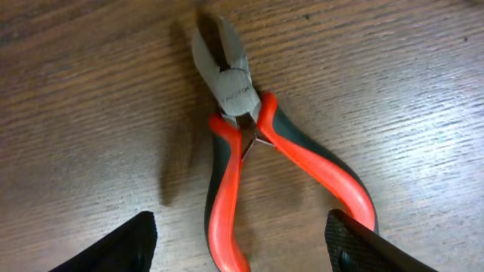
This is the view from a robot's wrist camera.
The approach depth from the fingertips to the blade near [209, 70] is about 0.9 cm.
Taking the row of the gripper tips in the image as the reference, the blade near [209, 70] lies above it.
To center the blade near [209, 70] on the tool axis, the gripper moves 1.0 cm to the left and 5.7 cm up.
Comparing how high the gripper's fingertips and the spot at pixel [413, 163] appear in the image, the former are lower.
